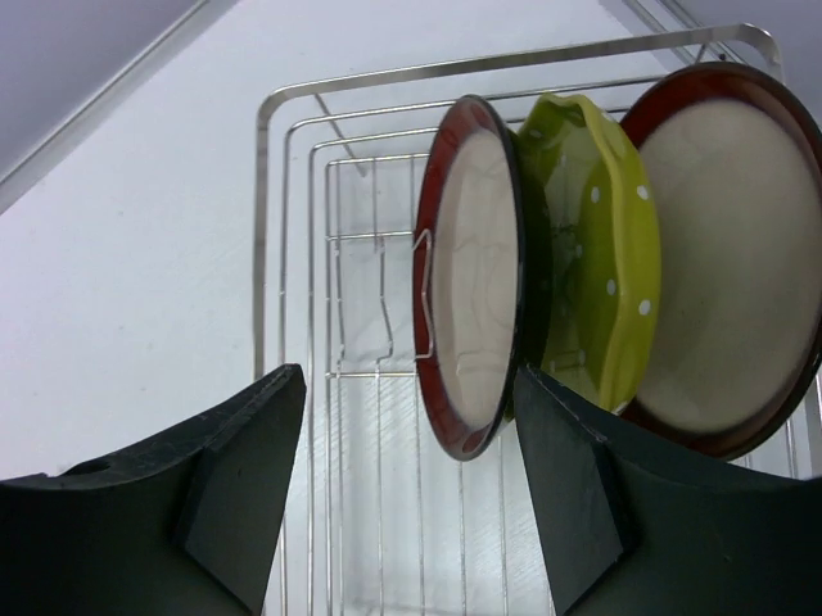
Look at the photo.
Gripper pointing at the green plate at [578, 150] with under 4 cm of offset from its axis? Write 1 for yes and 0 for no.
0
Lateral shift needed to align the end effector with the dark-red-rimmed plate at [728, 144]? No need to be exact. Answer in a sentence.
The lateral move that lines the hand up with the dark-red-rimmed plate at [728, 144] is 15 cm to the right.
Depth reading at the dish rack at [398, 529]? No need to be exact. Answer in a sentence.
Along the camera's viewing axis, the dish rack is 39 cm out.
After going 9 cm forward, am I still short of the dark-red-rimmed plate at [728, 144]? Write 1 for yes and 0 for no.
1
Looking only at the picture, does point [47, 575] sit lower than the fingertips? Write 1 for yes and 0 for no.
1.
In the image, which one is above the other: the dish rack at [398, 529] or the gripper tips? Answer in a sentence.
In the image, the gripper tips are above the dish rack at [398, 529].
